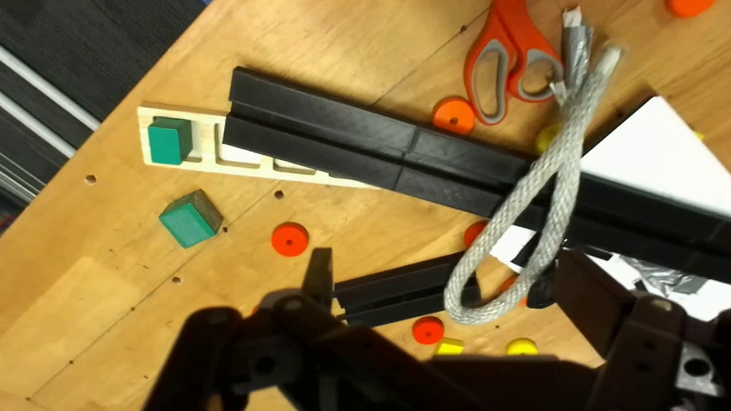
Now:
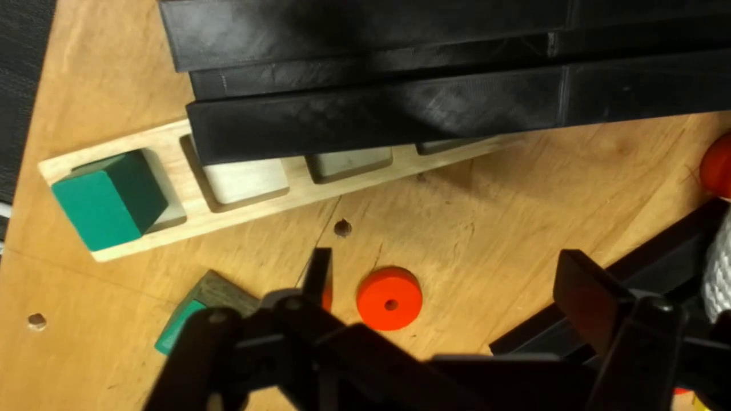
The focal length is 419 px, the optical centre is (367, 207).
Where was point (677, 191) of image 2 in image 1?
[451, 240]
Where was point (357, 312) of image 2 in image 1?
[270, 240]
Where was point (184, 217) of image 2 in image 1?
[199, 159]
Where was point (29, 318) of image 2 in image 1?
[87, 176]
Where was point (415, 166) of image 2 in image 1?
[325, 180]
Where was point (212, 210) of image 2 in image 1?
[216, 162]
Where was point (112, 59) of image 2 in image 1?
[195, 72]
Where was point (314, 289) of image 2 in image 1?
on the gripper
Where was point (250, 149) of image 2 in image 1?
[248, 145]
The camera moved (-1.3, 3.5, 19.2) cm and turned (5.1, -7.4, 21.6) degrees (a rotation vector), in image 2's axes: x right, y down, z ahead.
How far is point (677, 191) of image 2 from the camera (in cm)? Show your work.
Same point in image 1: (451, 240)
Lens distortion: small
Corrected for the turn = (451, 240) rotated by (-5.1, 7.4, -21.6) degrees = (523, 234)
Shift in x = 523 - 677 = -154 px
Pixels from centre = 523 - 367 = 156 px
Depth = (focal length * move right - pixels from centre * move ahead) / shift = (419 * (-1.3) - 156 * 19.2) / (-154) = (-544.7 - 2995.2) / (-154) = -3539.9 / (-154) = 23.0 cm
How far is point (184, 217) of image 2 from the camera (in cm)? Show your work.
Same point in image 1: (199, 159)
Lens distortion: small
Corrected for the turn = (199, 159) rotated by (-5.1, 7.4, -21.6) degrees = (259, 249)
Shift in x = 259 - 184 = 75 px
Pixels from centre = 259 - 367 = -108 px
Depth = (focal length * move right - pixels from centre * move ahead) / shift = (419 * (-1.3) - (-108) * 19.2) / 75 = (-544.7 - (-2073.6)) / 75 = 1528.9 / 75 = 20.4 cm
